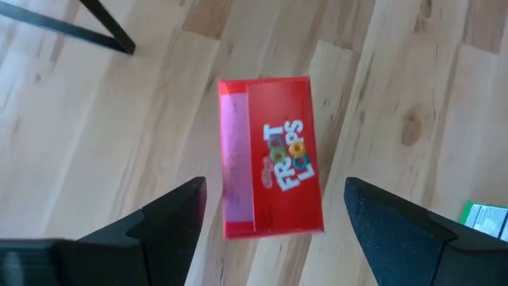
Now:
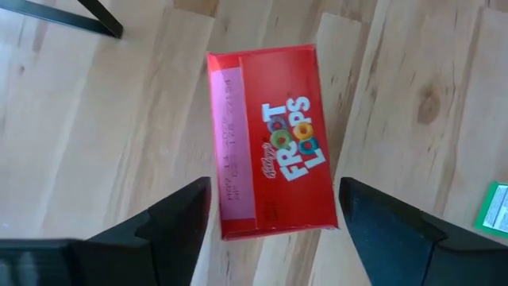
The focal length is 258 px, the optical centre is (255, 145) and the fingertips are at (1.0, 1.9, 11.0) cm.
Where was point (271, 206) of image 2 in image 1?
[267, 211]
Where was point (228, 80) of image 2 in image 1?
[235, 103]
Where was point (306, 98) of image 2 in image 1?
[300, 121]
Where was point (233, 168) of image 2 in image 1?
[237, 178]
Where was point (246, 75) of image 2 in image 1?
[251, 99]
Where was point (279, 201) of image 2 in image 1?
[275, 207]
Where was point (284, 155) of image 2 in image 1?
[280, 168]
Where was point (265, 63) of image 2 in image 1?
[267, 91]
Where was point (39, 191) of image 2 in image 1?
[45, 194]
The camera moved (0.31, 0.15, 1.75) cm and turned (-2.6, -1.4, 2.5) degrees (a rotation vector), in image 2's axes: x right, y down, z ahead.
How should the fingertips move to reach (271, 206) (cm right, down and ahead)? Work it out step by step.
Match in image 1: (267, 211)
Lens distortion: small
Without the rotation = (267, 211) rotated by (2.6, 1.4, -2.5) degrees = (276, 198)
Disparity in y = 198 - 206 = -8 px, too small to triangulate
Estimated depth ~ 9.2 cm
Right of the camera = (x - centre x) * depth / focal length = (271 - 255) * 9.2 / 258 = 0.6 cm
Down from the camera = (y - centre y) * depth / focal length = (206 - 145) * 9.2 / 258 = 2.2 cm
From the fingertips = (right, down, depth) - fingertips = (0.6, 2.2, 9.2) - (1.0, 1.9, 11.0) = (-0.4, 0.3, -1.8) cm
Between the fingers? yes
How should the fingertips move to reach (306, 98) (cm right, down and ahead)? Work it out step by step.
Match in image 1: (300, 121)
Lens distortion: small
Without the rotation = (300, 121) rotated by (2.6, 1.4, -2.5) degrees = (305, 107)
Disparity in y = 107 - 98 = 9 px, too small to triangulate
Estimated depth ~ 9.5 cm
Right of the camera = (x - centre x) * depth / focal length = (306 - 255) * 9.5 / 258 = 1.9 cm
Down from the camera = (y - centre y) * depth / focal length = (98 - 145) * 9.5 / 258 = -1.7 cm
From the fingertips = (right, down, depth) - fingertips = (1.9, -1.7, 9.5) - (1.0, 1.9, 11.0) = (0.9, -3.6, -1.5) cm
Between the fingers? no
